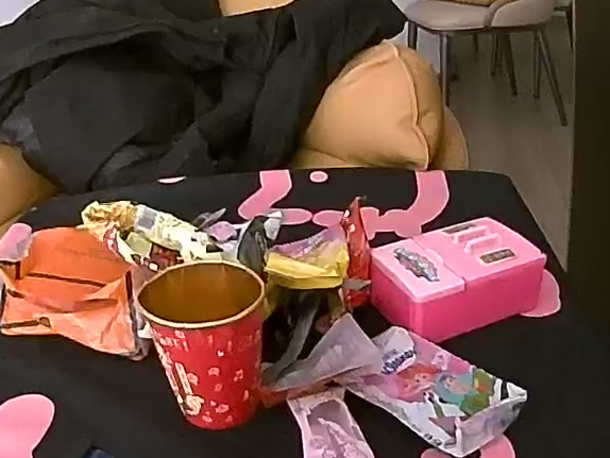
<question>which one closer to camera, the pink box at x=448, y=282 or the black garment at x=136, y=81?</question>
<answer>the pink box</answer>
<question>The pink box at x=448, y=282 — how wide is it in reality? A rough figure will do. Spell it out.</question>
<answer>eight centimetres</answer>
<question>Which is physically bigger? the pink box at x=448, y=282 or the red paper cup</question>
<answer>the pink box</answer>
